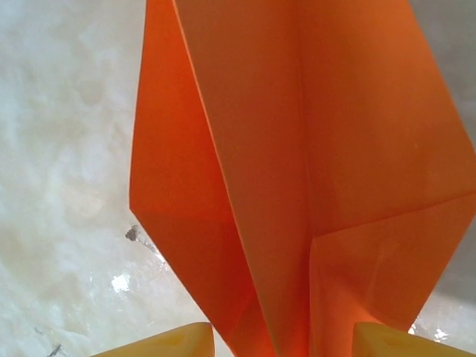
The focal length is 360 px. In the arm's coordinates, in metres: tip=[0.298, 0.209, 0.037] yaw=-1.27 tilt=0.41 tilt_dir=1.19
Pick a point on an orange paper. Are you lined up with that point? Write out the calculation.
Orange paper: at (309, 189)
Spot straight below the gripper: (295, 319)
Gap right in the picture: about 0.001 m
Gap up in the picture: about 0.035 m
Picture right, in the arm's axes = (cos(yaw), sin(yaw)) = (cos(-1.27), sin(-1.27)) = (0.296, -0.955)
Picture up, in the arm's axes = (-sin(yaw), cos(yaw)) = (0.955, 0.296)
Move = gap right * picture right + gap up * picture up = 0.001 * (0.296, -0.955) + 0.035 * (0.955, 0.296) = (0.034, 0.009) m
Target = tip + move = (0.298, 0.209) + (0.034, 0.009) = (0.332, 0.218) m
Length of the move = sqrt(0.034^2 + 0.009^2) = 0.035 m
Lined up (within 0.02 m)? 0.035 >= 0.02, so no
